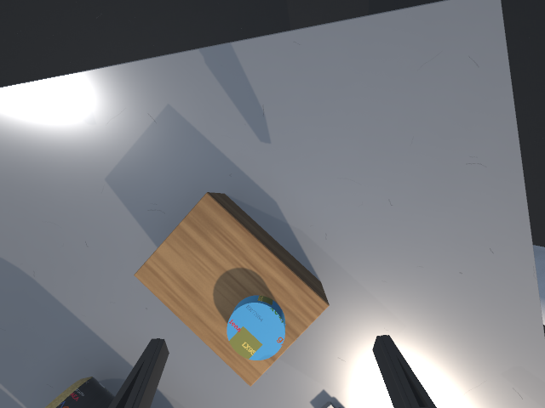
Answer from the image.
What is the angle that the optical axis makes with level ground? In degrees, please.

86

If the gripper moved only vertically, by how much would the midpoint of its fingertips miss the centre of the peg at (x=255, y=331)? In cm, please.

1.2

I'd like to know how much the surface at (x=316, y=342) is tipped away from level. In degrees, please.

0

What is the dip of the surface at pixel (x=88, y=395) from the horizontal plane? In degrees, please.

78

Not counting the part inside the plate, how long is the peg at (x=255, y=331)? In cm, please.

1.0

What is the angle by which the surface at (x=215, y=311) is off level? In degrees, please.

0

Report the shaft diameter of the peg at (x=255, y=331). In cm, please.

3.1

